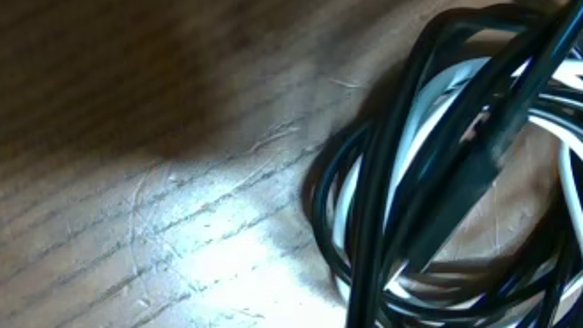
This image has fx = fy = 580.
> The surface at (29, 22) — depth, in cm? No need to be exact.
Approx. 12 centimeters.
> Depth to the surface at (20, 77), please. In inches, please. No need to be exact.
Approx. 5 inches.
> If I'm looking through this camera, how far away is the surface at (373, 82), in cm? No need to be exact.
Approx. 13 centimeters.
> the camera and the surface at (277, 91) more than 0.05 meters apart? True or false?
True.
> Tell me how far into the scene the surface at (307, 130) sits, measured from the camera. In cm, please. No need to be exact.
Approx. 14 centimeters.
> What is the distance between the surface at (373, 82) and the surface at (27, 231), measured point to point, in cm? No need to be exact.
Approx. 8 centimeters.
